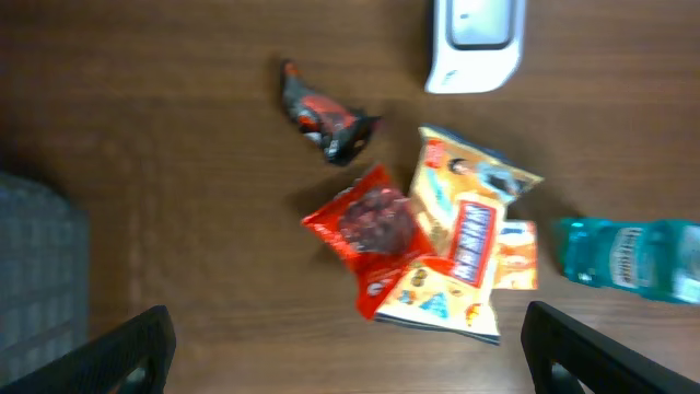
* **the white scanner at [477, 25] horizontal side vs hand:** right
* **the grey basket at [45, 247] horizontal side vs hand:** left
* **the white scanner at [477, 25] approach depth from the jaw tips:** 33.3 centimetres
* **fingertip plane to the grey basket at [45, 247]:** 19.1 centimetres
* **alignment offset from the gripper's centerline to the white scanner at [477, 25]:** 13.0 centimetres right / 7.2 centimetres up
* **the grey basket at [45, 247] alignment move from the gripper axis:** 27.3 centimetres left / 10.6 centimetres down
